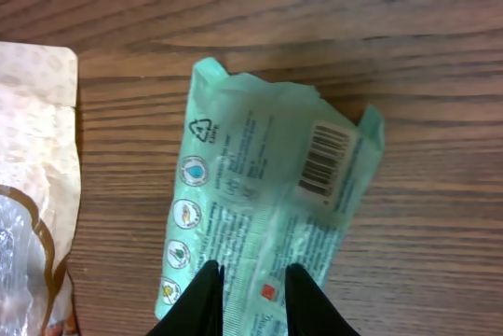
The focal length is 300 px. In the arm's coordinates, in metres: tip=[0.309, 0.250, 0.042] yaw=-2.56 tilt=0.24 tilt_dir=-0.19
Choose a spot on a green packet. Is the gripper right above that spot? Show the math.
Green packet: pixel (265, 177)
Going straight down, the gripper lands at: (268, 256)
Error right in the picture ≈ -0.002 m
Error up in the picture ≈ 0.029 m
Picture right, in the arm's axes = (cos(yaw), sin(yaw)) = (cos(-2.56), sin(-2.56)) = (-0.836, -0.549)
Picture up, in the arm's axes = (-sin(yaw), cos(yaw)) = (0.549, -0.836)
Move = error right × picture right + error up × picture up = -0.002 × (-0.836, -0.549) + 0.029 × (0.549, -0.836) = (0.018, -0.023) m
New position = tip + move = (0.309, 0.250) + (0.018, -0.023) = (0.327, 0.227) m
Distance to move = √(0.018² + (-0.023)²) = 0.029 m
Lined up (within 0.02 m)? 0.029 ≥ 0.02, so no
